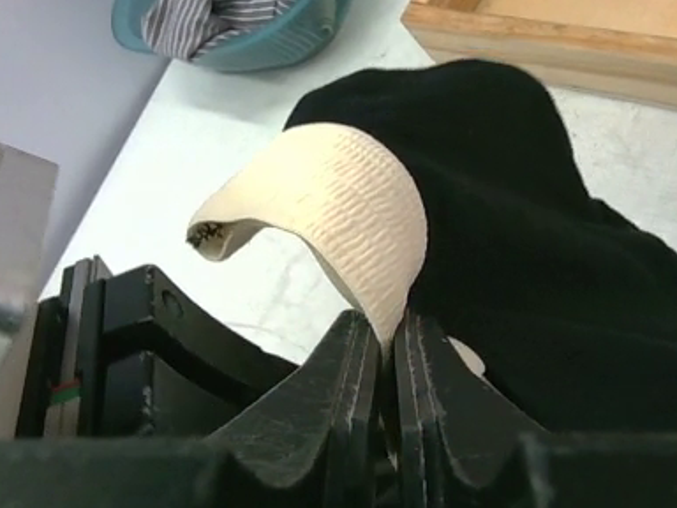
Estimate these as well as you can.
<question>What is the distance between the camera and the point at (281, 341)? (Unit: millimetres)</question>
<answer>505</answer>
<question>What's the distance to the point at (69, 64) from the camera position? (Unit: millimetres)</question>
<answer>690</answer>
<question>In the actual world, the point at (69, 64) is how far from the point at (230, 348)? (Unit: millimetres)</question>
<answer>596</answer>
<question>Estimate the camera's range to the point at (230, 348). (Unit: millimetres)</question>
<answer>184</answer>
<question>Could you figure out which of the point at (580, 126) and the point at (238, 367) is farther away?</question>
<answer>point at (580, 126)</answer>
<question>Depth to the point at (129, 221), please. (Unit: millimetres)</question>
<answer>676</answer>
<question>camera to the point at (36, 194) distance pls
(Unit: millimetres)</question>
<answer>120</answer>
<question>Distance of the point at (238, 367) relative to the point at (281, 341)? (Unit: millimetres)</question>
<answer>327</answer>
